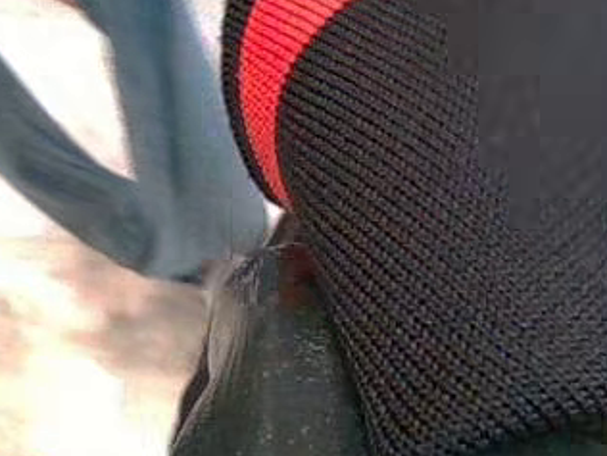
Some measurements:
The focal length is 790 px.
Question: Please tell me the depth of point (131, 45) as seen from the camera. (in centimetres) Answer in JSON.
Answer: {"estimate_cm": 43.0}

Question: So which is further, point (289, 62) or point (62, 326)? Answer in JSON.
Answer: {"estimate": "point (62, 326)"}

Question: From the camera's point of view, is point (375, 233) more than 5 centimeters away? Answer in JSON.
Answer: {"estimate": true}

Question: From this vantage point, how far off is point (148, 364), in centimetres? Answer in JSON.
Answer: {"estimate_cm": 85.6}

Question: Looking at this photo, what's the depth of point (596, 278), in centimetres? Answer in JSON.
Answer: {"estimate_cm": 6.3}

